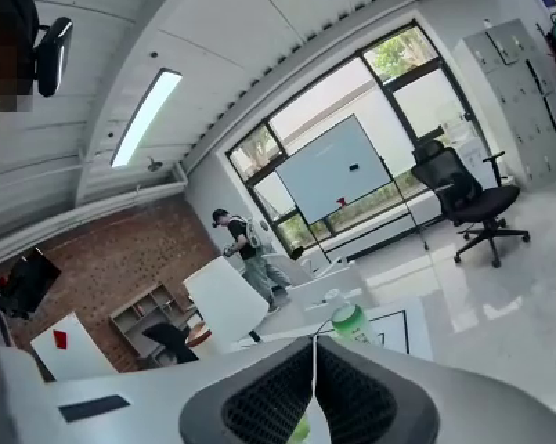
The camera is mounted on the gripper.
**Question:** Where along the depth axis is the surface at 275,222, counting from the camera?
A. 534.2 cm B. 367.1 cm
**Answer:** B.

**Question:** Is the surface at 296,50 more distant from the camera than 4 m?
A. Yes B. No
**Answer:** B.

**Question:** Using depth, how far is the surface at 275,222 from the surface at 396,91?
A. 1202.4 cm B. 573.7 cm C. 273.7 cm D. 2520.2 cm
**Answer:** C.

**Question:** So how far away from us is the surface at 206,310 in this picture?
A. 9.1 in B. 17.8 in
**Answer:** B.

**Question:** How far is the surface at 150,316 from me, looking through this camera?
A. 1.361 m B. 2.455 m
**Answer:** B.

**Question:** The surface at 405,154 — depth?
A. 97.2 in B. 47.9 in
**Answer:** A.

